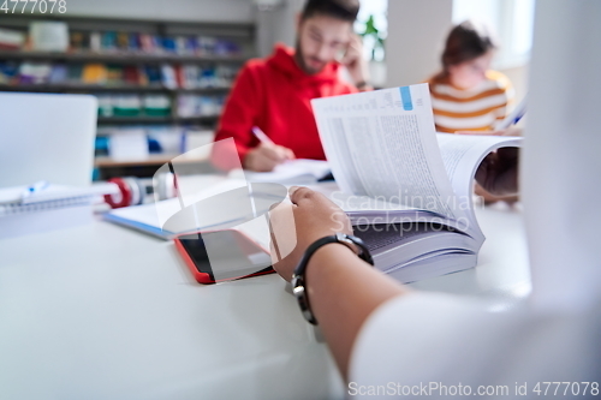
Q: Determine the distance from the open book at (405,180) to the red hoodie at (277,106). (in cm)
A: 124.4cm
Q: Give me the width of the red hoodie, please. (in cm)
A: 55.1cm
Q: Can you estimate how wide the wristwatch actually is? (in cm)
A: 6.2cm
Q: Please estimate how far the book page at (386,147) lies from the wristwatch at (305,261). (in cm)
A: 20.7cm
